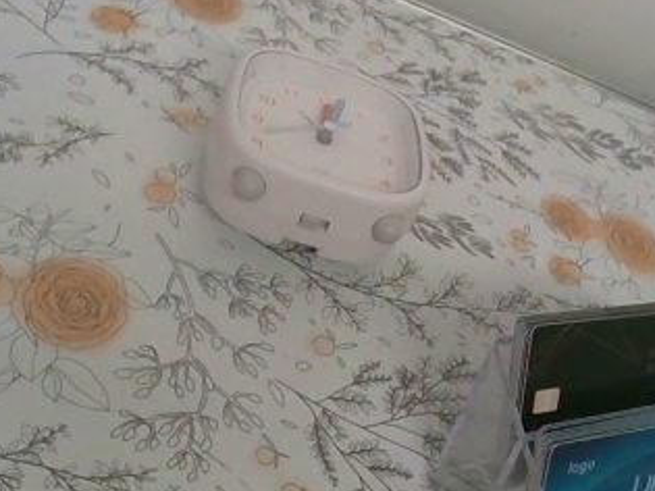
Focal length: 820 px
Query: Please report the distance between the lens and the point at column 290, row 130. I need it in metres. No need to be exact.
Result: 0.35
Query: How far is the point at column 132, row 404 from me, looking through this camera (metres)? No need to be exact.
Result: 0.29
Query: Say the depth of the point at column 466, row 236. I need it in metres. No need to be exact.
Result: 0.40
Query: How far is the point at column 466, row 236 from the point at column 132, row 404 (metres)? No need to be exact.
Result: 0.19
